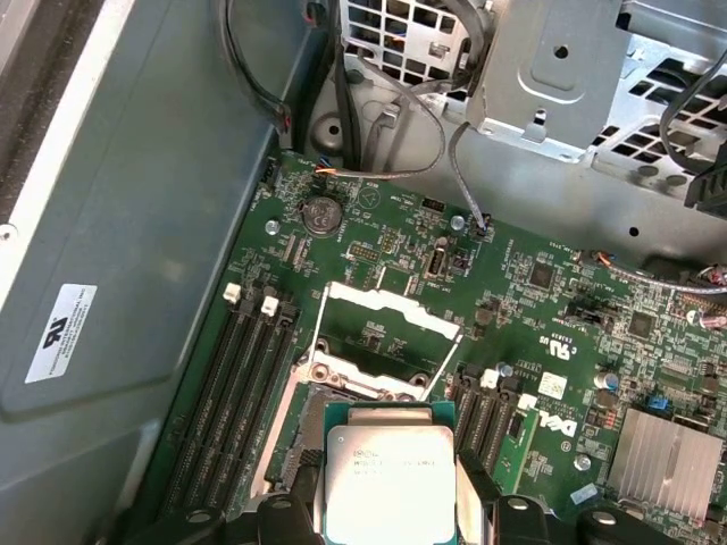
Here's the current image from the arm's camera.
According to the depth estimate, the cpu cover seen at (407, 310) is 238 mm from the camera.
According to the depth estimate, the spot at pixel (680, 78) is 185 mm from the camera.
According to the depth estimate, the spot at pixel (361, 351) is 238 mm from the camera.
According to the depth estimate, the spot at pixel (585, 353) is 238 mm from the camera.
